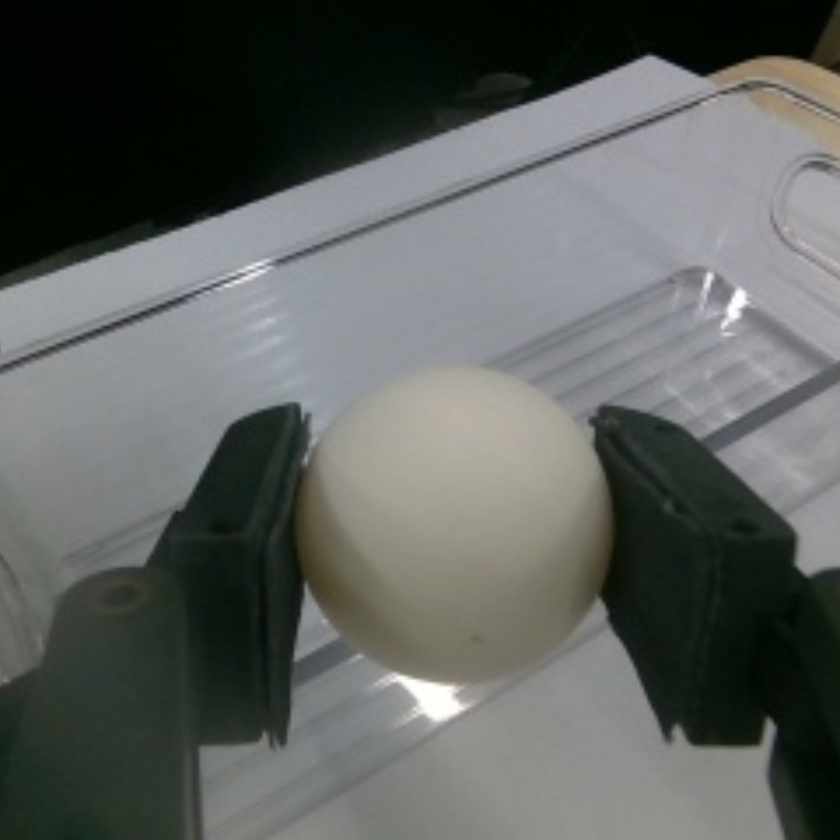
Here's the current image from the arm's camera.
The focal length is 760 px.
Please work out how wide the white ball at pixel (456,512) is.
Looks like 3.7 centimetres.
How much distance separates the camera from the white ball at pixel (456,512)?
It's 8.3 centimetres away.
